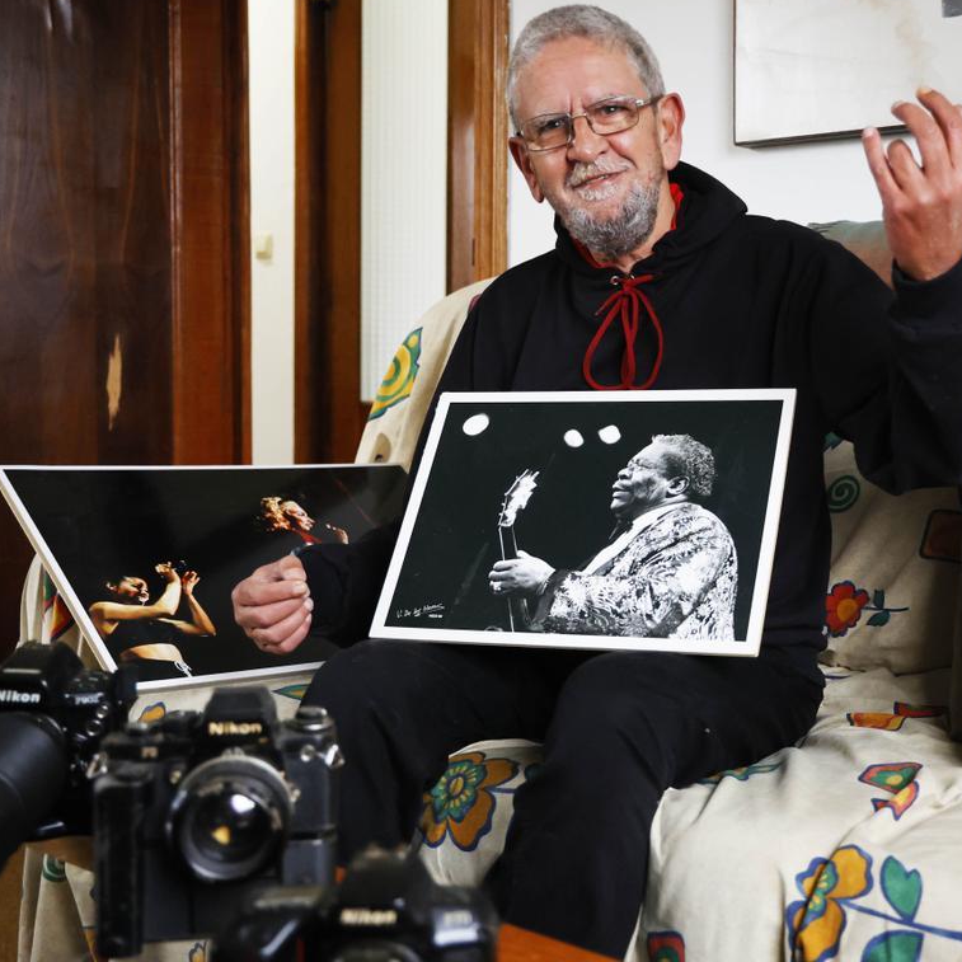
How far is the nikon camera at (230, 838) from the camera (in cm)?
66.5
